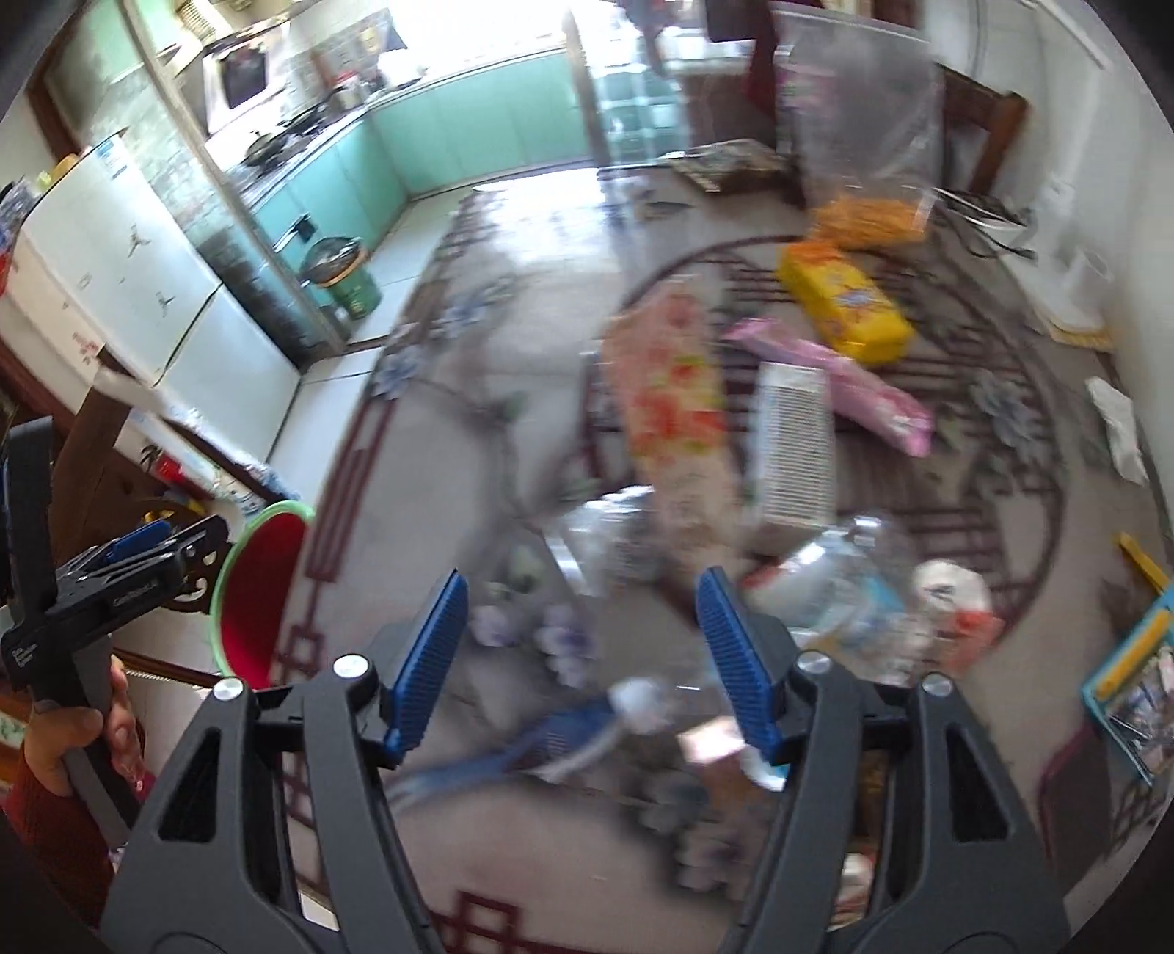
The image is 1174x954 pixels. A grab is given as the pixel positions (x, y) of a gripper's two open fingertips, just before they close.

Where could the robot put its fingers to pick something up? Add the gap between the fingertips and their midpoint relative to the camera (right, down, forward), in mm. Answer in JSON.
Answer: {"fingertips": [[608, 721], [682, 689]], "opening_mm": 46, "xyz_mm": [34, 138, 225]}

